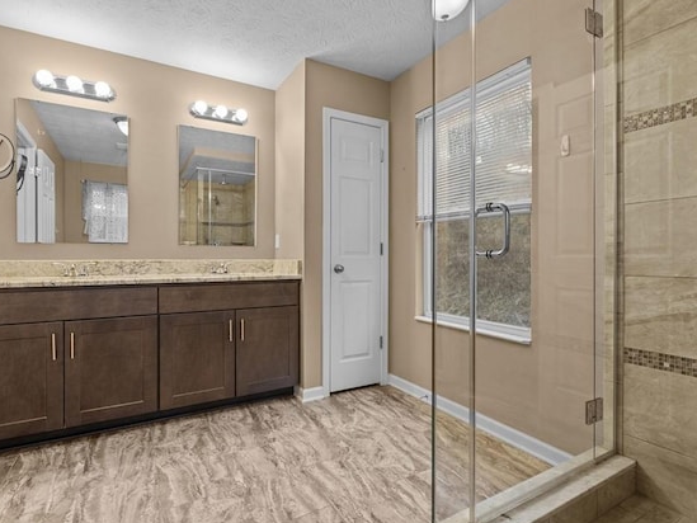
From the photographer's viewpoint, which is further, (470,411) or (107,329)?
(107,329)

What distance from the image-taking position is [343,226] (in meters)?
2.94

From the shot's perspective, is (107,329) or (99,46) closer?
(107,329)

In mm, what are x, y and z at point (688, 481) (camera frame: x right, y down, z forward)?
(1225, 795, 1451)

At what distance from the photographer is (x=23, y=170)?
236 centimetres

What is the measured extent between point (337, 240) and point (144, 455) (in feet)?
5.82

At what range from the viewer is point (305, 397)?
8.92 feet

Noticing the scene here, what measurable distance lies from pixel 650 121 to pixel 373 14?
5.19ft

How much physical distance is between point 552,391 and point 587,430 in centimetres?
19

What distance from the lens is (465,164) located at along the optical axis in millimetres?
1511

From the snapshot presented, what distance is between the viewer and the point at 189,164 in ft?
9.57

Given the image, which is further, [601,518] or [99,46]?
[99,46]

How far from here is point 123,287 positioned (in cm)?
220

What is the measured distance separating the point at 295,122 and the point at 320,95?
269mm

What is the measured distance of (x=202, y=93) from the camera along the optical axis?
2.98 m

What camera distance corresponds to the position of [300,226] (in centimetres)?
281

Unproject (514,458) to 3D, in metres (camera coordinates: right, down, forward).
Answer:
(0.64, 0.76, 1.52)

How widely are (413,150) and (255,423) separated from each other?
2.15m

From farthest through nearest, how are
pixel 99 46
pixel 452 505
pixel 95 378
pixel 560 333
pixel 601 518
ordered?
pixel 99 46
pixel 95 378
pixel 560 333
pixel 601 518
pixel 452 505

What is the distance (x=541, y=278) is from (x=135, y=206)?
2608 millimetres

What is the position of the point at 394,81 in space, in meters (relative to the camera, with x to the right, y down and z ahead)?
(0.36, -1.44, 3.13)

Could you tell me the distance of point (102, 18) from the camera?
2261 millimetres

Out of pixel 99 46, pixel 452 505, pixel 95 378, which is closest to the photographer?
pixel 452 505
